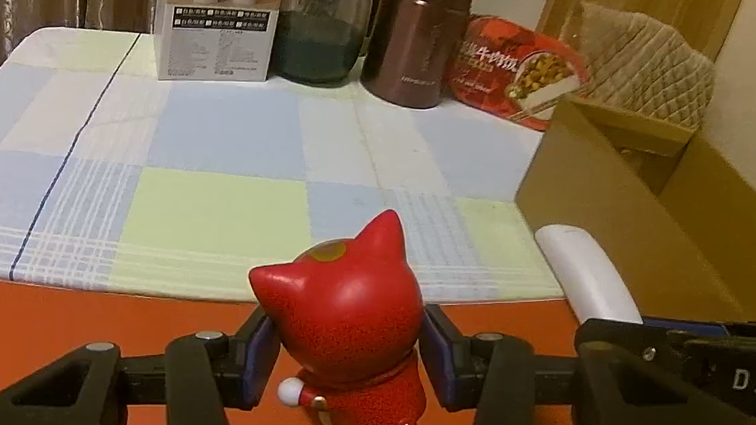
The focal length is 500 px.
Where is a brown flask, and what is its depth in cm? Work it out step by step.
Pixel: (426, 22)
Endpoints: (377, 17), (460, 41)
Apparent span = √((460 - 377)² + (41 - 17)²) = 86 px
True span ≈ 10.7 cm
Distance from the camera = focal length · true span / apparent span = 500 · 10.7 / 86 = 62.2 cm
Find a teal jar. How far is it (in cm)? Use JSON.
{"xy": [325, 15], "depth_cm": 55.8}
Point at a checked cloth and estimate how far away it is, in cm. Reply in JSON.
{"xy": [231, 163], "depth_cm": 44.8}
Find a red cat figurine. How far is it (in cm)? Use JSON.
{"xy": [352, 324], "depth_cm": 12.8}
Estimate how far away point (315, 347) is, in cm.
13.1
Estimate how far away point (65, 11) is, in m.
1.255
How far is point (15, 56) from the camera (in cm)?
49.8
